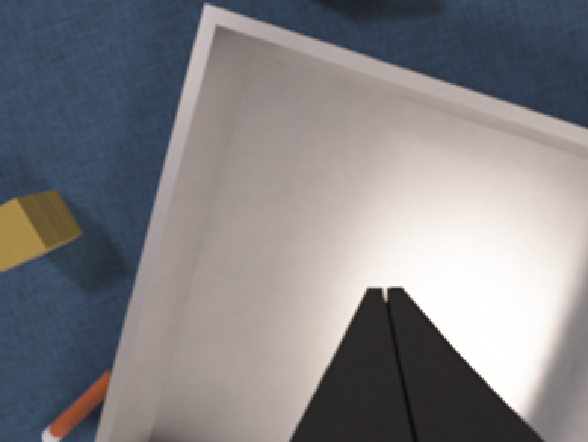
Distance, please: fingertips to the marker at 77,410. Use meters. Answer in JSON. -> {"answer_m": 0.296}
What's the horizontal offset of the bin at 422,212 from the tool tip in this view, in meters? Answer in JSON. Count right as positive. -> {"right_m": 0.039}
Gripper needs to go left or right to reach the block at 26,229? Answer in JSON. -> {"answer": "left"}
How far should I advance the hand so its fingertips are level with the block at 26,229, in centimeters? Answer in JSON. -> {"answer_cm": 12.7}
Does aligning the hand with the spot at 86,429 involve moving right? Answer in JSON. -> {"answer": false}
